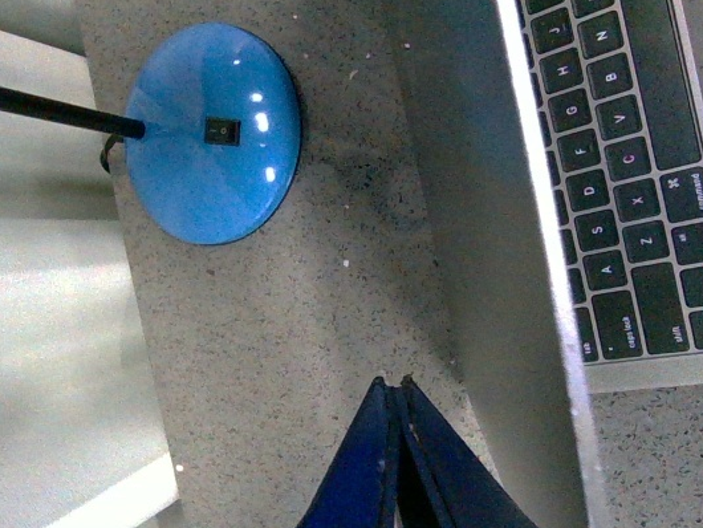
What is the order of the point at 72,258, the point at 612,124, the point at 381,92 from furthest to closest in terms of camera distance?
1. the point at 72,258
2. the point at 381,92
3. the point at 612,124

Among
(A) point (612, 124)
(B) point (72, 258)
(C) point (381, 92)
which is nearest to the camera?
(A) point (612, 124)

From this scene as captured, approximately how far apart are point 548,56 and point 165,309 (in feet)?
0.956

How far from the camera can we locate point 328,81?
1.017ft

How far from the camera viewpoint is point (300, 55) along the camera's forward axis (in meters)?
0.317

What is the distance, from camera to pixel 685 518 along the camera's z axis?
9.54 inches

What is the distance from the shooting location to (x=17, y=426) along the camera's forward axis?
1.067 ft

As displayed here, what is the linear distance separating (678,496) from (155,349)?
332 millimetres

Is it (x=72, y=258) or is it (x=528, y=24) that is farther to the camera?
(x=72, y=258)

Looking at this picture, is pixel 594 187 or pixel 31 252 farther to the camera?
pixel 31 252

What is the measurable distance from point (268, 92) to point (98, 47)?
0.171 meters

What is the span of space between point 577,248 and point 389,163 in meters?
0.108

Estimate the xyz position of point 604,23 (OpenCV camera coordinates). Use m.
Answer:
(0.112, -0.107, 0.241)

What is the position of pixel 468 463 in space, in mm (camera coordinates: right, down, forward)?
(17, 29, 75)

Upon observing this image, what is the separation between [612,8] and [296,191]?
0.606 ft

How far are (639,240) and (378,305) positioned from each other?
0.445 feet

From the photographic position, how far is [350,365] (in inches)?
12.41

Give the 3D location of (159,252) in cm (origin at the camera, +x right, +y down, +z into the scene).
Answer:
(-13.8, -0.8, 37.8)

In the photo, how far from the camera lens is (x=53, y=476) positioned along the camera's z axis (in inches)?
12.34

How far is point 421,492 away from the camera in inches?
2.97

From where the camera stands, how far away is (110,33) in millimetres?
383

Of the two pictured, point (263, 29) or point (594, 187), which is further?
point (263, 29)

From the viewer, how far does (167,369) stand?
382mm
